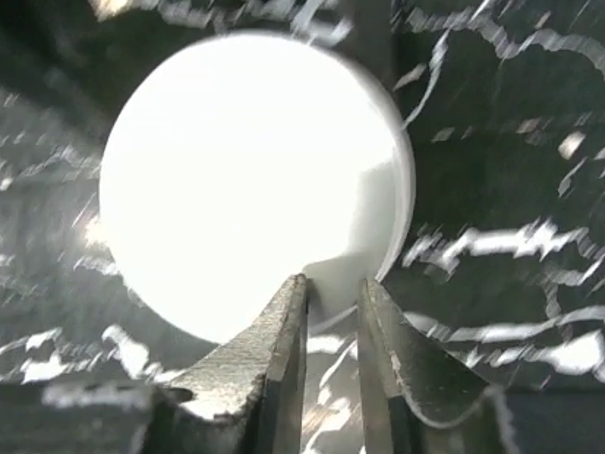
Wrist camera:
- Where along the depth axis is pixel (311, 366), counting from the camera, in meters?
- ~0.229 m
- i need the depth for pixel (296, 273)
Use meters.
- ~0.152 m
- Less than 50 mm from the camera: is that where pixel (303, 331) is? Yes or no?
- no
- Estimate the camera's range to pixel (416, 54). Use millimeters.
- ~208 mm
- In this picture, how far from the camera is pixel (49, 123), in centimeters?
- ~23.0 cm
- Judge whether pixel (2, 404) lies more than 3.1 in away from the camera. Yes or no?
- no
